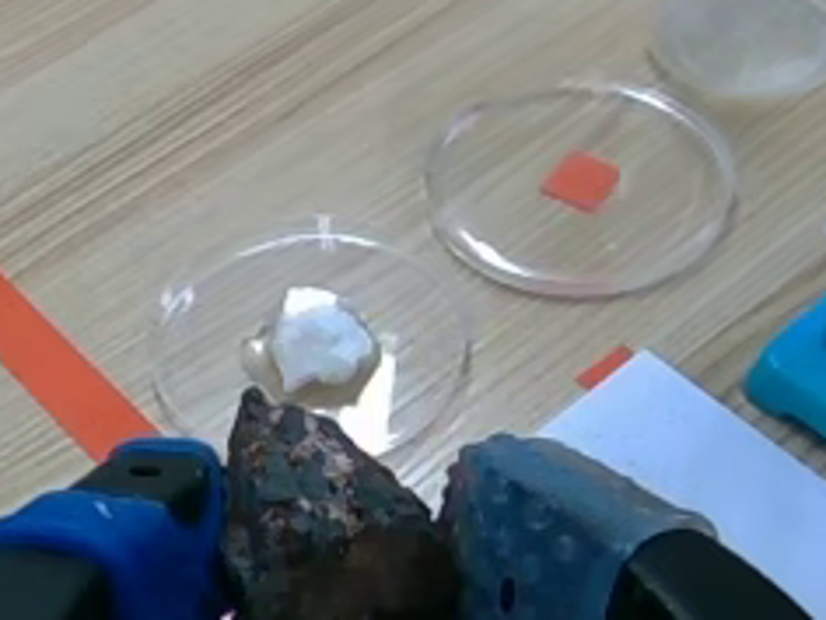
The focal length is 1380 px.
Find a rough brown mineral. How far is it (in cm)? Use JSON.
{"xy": [330, 565], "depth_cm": 13.6}
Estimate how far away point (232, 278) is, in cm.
42.2
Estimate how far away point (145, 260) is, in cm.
43.1
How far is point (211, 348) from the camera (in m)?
0.41
